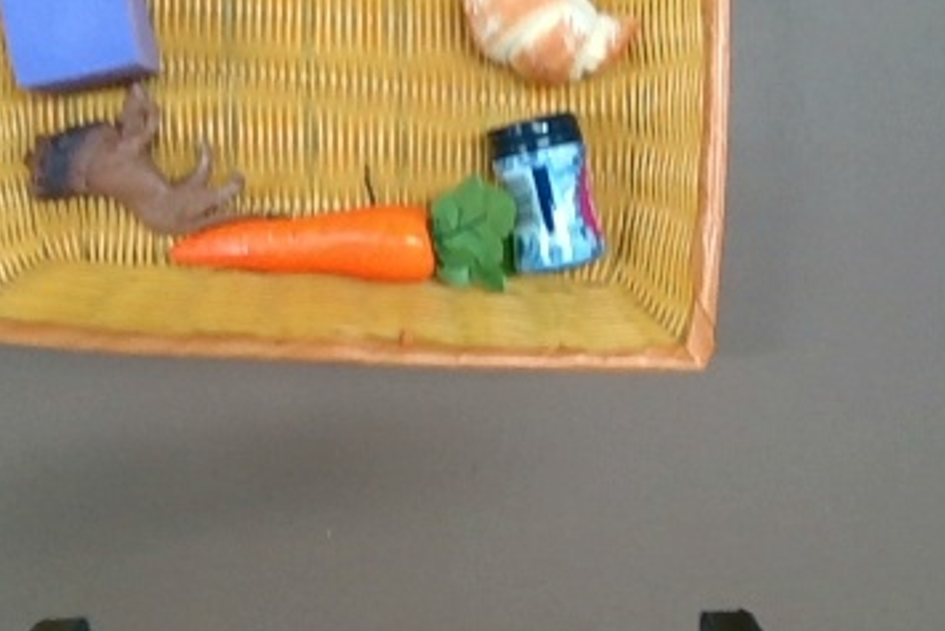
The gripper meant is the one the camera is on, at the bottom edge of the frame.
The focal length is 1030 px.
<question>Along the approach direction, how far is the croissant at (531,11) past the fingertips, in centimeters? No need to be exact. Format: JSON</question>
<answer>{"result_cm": 37}</answer>
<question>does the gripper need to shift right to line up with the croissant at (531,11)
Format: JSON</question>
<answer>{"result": true}</answer>
